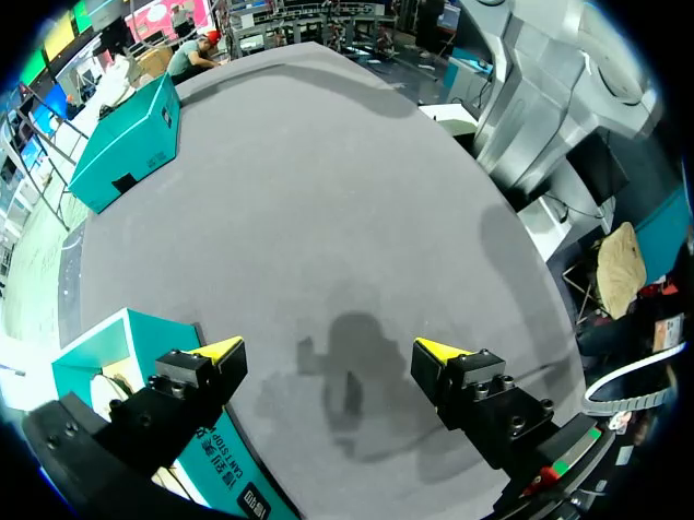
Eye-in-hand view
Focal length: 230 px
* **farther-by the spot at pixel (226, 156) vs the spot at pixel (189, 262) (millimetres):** 83
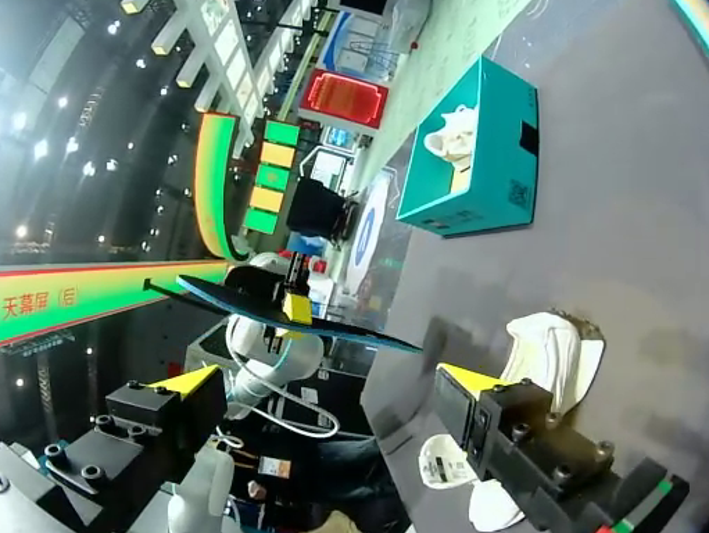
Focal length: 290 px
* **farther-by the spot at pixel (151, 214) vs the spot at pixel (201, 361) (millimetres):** 1185
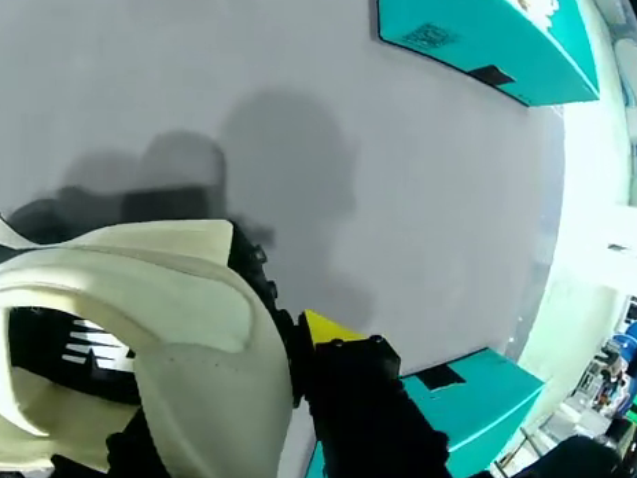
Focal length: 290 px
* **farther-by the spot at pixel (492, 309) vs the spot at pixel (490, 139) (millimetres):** 75
